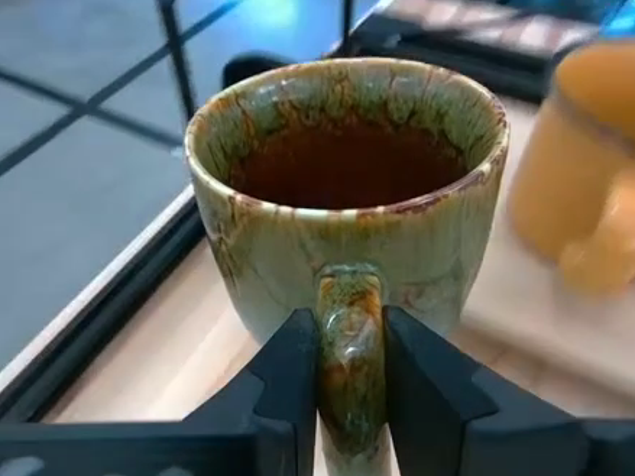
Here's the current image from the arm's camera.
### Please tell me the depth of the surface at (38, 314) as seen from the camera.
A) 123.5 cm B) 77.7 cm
A

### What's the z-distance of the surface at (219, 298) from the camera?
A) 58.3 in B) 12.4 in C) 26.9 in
B

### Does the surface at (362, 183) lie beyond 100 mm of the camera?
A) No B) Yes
B

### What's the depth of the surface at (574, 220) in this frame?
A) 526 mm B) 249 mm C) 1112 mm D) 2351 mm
B

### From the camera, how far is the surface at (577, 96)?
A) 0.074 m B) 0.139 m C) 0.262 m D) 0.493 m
C

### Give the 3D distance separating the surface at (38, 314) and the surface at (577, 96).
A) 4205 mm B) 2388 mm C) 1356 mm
C

